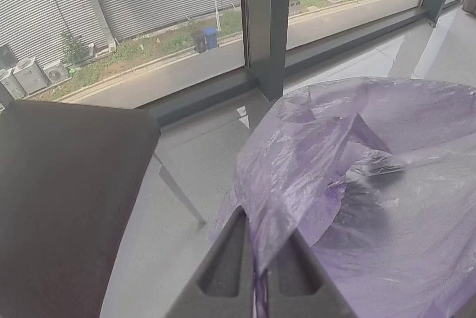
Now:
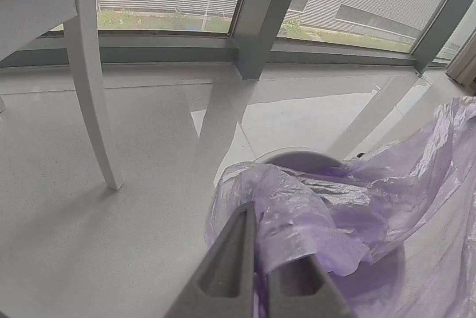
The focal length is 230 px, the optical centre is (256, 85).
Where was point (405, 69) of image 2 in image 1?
[418, 24]
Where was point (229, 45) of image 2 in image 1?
[249, 77]
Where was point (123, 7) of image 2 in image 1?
[156, 81]
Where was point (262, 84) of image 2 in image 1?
[287, 99]
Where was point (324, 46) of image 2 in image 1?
[332, 38]
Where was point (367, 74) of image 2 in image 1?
[380, 48]
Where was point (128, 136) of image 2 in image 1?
[200, 180]
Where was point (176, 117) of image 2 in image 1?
[229, 153]
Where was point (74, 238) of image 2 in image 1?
[189, 262]
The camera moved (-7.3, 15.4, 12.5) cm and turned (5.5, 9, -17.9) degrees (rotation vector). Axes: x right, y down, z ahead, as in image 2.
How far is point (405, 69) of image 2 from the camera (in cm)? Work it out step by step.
Match in image 1: (418, 24)
Lens distortion: too large to triangulate
Depth by eye ≈ 139.7 cm
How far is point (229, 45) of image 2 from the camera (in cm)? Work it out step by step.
Match in image 1: (249, 77)
Lens distortion: small
Without the rotation = (249, 77) rotated by (-5.5, -9, 17.9) degrees = (212, 91)
Shift in y = 91 - 45 = 46 px
Pixels from centre = 91 - 85 = 6 px
Depth = (focal length × move down - pixels from centre × move ahead) / shift = (230 × 15.4 - 6 × 12.5) / 46 = (3542 - 75) / 46 = 3467 / 46 = 75.4 cm
